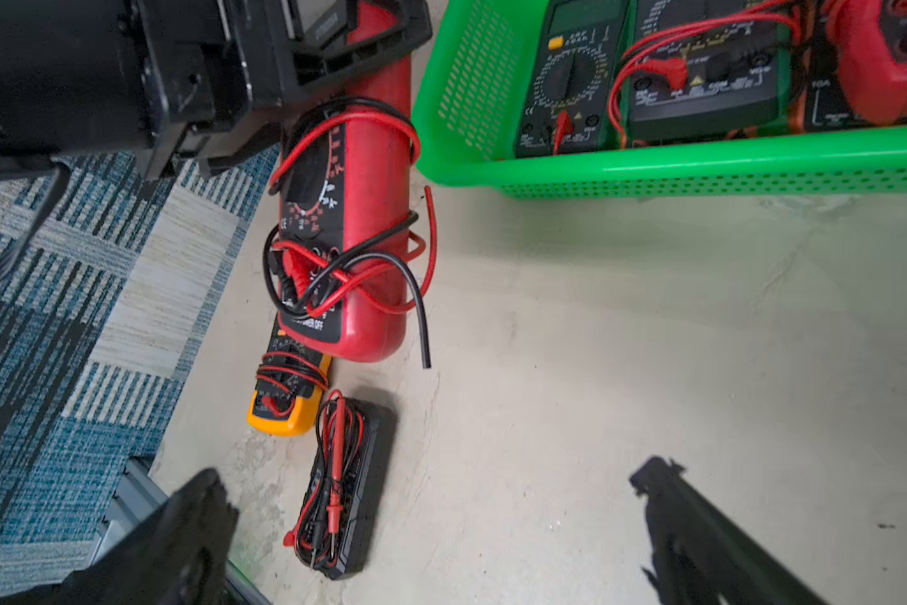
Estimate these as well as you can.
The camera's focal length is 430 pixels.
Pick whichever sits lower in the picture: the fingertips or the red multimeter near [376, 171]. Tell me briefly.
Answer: In the picture, the fingertips appear lower than the red multimeter near [376, 171].
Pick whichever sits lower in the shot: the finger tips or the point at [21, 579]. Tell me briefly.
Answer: The point at [21, 579] is lower in the shot.
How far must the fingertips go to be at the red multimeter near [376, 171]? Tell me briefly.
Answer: The straight-line distance between the gripper tips and the red multimeter near [376, 171] is 0.104 meters.
